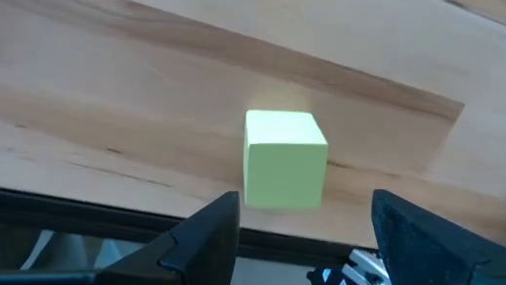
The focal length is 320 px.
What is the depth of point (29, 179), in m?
0.143
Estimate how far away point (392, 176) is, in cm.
16.5
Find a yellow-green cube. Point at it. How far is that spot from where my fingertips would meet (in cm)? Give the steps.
Where the fingertips would meet: pixel (308, 203), depth ≈ 10.9 cm
Yellow-green cube: pixel (285, 159), depth ≈ 11.7 cm
Forward = object depth − fingertip depth = 11.7 − 10.9 = 0.8 cm
Right of the fingertips ≈ -0.8 cm
Down from the fingertips ≈ -1.5 cm
Total distance = √(forward² + right² + down²) = √(0.8² + (-0.8)² + (-1.5)²) = 1.9 cm
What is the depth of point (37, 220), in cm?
15.2
